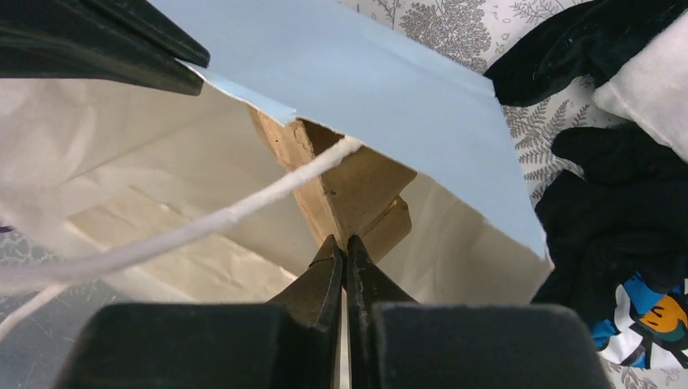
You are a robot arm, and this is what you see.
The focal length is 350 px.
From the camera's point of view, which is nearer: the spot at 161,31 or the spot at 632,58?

The spot at 161,31, it seems.

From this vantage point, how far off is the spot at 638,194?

It's about 27.7 centimeters away.

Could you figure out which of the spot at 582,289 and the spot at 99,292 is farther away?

Farther: the spot at 99,292

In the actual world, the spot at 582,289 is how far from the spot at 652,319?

Roughly 6.5 centimeters in a straight line.

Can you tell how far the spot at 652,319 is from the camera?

Looks like 30.9 centimeters.

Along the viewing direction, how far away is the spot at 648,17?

Close to 23.0 centimeters.

